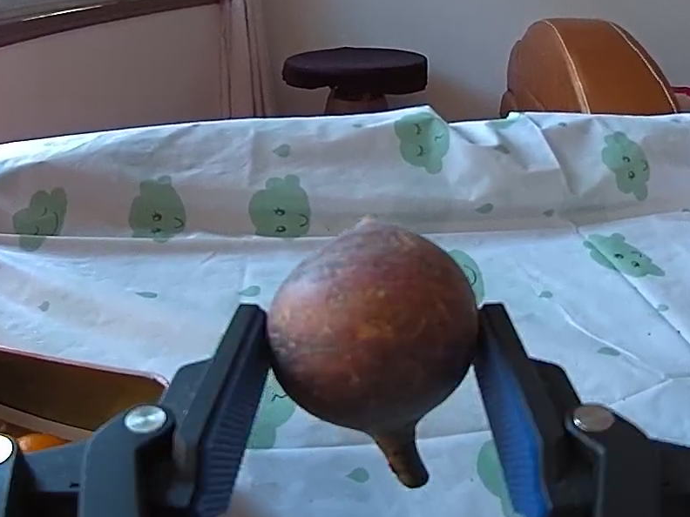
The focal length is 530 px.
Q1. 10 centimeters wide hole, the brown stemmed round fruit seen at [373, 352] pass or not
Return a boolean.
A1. true

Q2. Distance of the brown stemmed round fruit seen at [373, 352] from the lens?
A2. about 9.4 centimeters

